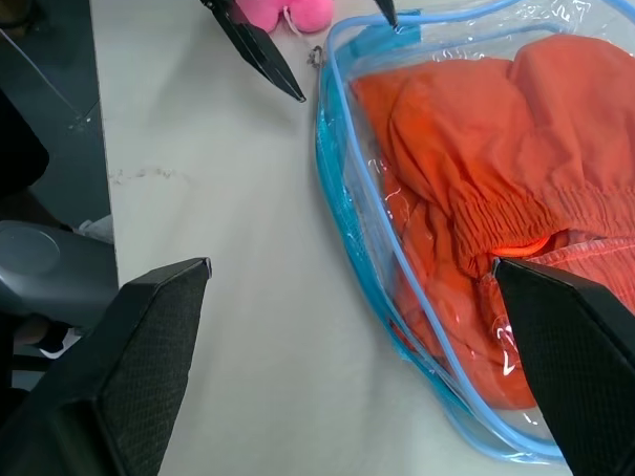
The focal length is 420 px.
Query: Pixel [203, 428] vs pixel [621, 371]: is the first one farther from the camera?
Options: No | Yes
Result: Yes
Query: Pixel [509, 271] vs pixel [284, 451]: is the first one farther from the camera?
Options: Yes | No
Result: No
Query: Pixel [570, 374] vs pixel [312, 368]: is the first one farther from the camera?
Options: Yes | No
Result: No
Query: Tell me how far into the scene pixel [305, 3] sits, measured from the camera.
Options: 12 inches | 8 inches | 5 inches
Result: 12 inches
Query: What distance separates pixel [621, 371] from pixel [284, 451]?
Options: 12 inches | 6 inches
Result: 6 inches
